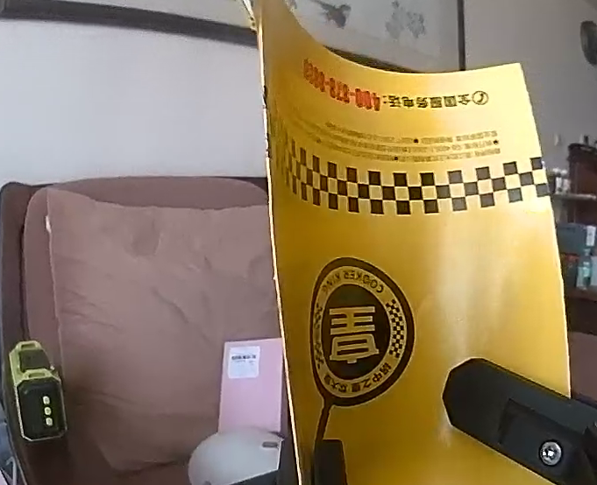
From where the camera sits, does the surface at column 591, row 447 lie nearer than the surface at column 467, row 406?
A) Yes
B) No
A) Yes
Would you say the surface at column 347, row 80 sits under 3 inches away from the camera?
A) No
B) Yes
A) No
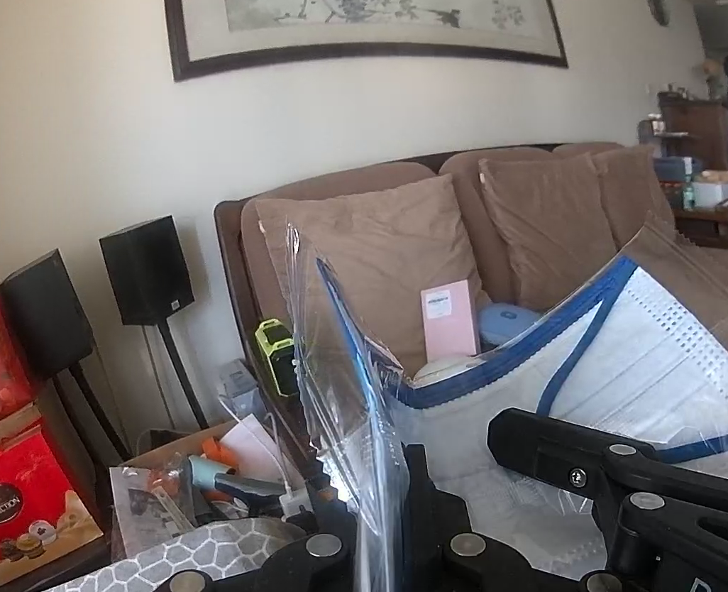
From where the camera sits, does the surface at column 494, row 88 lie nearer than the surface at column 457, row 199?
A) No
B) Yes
A) No
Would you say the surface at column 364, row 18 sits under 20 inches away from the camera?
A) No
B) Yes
A) No
